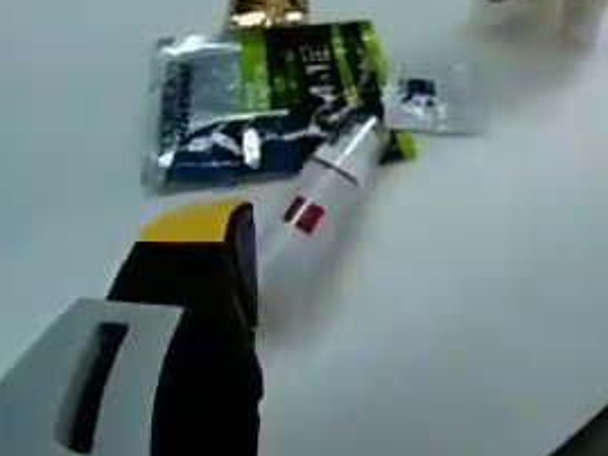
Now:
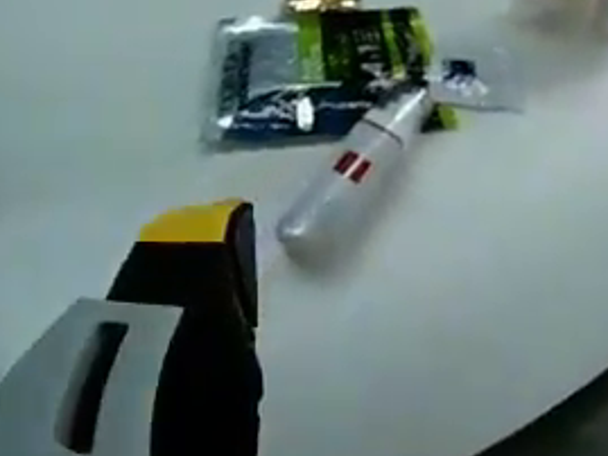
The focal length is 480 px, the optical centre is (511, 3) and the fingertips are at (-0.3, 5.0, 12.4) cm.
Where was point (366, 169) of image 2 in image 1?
[319, 216]
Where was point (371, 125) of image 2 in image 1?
[320, 163]
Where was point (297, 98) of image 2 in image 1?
[242, 129]
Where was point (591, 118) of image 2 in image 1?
[560, 139]
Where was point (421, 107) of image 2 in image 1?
[376, 137]
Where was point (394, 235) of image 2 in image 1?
[356, 283]
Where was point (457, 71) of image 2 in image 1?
[415, 91]
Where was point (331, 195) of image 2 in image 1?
[279, 247]
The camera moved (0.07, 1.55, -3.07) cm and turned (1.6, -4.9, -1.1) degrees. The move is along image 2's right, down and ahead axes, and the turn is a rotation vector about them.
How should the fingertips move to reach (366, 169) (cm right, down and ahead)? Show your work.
In image 1: (319, 216)
Lens distortion: too large to triangulate
Depth ≈ 21.9 cm
Right of the camera ≈ -7.1 cm
Down from the camera ≈ 8.2 cm
Offset = (right, down, depth) − fingertips = (-7.1, 8.2, 21.9) − (-0.3, 5.0, 12.4) = (-6.8, 3.2, 9.5) cm
Between the fingers? no
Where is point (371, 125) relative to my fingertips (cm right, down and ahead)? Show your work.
In image 1: (320, 163)
Lens distortion: too large to triangulate
Depth ≈ 24.1 cm
Right of the camera ≈ -7.4 cm
Down from the camera ≈ 6.5 cm
Offset = (right, down, depth) − fingertips = (-7.4, 6.5, 24.1) − (-0.3, 5.0, 12.4) = (-7.1, 1.5, 11.7) cm
Between the fingers? no
